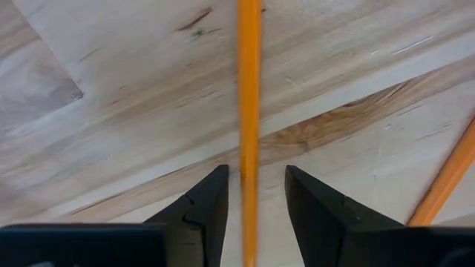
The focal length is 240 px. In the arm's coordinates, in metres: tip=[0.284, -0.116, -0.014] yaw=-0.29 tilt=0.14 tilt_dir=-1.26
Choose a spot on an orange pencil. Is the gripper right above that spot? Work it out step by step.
Orange pencil: pixel (461, 159)
Spot straight below the gripper: (260, 175)
Gap right in the picture ≈ 0.095 m
Gap up in the picture ≈ 0.006 m
Picture right, in the arm's axes = (cos(yaw), sin(yaw)) = (cos(-0.29), sin(-0.29)) = (0.958, -0.286)
Picture up, in the arm's axes = (-sin(yaw), cos(yaw)) = (0.286, 0.958)
Move = gap right × picture right + gap up × picture up = 0.095 × (0.958, -0.286) + 0.006 × (0.286, 0.958) = (0.093, -0.021) m
Goal = tip + move = (0.284, -0.116) + (0.093, -0.021) = (0.377, -0.137) m
Distance to move = √(0.093² + (-0.021)²) = 0.095 m
Lined up (within 0.02 m)? 0.095 ≥ 0.02, so no
